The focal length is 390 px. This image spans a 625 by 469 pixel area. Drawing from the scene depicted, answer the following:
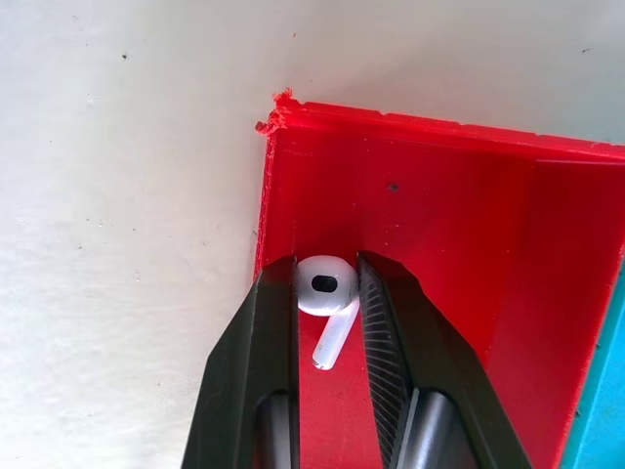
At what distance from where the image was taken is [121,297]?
11.6 cm

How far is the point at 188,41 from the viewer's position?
0.100 metres

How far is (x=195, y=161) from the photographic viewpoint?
10.7cm

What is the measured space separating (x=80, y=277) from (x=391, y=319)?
9.3 cm

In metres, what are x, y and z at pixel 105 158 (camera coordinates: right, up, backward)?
(-0.055, 0.020, -0.106)

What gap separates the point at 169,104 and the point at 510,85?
9.6 centimetres

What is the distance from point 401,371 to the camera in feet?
0.205

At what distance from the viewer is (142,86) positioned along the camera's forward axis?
0.102 meters

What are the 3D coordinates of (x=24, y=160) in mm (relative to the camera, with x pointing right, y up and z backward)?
(-76, 19, -103)

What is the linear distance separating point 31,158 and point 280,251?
0.236ft

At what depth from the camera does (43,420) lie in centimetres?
12.4

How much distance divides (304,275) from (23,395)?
0.333 ft

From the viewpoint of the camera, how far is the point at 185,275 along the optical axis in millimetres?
115

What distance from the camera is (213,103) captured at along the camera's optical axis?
0.104 m

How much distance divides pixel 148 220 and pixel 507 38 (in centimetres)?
11.3

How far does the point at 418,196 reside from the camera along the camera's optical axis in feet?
0.351

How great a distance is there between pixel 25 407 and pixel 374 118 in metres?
0.138

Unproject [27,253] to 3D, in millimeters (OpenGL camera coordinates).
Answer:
(-80, -6, -110)
